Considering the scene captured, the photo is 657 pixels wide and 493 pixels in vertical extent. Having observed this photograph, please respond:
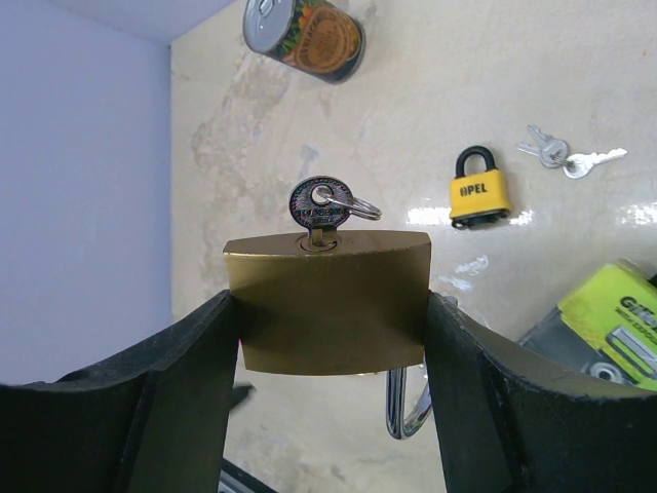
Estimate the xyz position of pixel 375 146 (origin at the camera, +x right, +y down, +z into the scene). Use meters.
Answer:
(0.041, -0.114, 0.432)

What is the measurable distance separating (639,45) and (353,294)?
0.989 ft

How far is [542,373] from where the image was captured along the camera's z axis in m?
0.075

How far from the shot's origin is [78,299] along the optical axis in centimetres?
64.8

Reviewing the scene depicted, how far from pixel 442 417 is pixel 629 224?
257 mm

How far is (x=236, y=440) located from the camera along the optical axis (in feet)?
2.010

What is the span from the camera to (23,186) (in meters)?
0.589

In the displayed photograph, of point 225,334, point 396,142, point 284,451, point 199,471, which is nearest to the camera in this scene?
point 199,471

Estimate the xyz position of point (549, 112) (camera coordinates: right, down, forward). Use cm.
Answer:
(17.0, -11.2, 32.0)

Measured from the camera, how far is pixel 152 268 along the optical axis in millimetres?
734

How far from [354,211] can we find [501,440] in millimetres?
86

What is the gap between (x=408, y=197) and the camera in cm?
40.7

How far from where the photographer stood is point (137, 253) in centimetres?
71.5

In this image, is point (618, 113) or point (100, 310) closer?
point (618, 113)

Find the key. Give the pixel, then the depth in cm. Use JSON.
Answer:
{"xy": [320, 205], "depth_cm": 13.6}

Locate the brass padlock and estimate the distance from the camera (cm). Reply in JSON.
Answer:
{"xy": [329, 298], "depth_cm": 13.1}

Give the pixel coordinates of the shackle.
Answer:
[391,406]

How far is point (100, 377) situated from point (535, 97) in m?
0.359

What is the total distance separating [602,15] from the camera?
0.967ft

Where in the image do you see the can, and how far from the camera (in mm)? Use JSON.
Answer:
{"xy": [303, 36], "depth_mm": 376}
